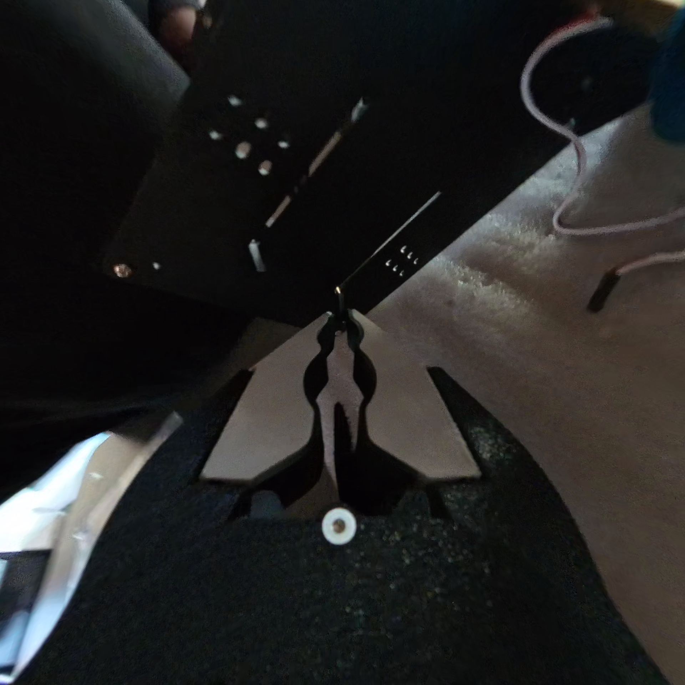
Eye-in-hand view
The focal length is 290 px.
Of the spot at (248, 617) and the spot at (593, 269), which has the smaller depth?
the spot at (248, 617)
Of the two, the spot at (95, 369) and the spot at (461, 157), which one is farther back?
the spot at (95, 369)
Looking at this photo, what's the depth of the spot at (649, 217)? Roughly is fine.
approximately 11 centimetres
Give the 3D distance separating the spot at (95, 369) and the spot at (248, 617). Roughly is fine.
approximately 23 centimetres
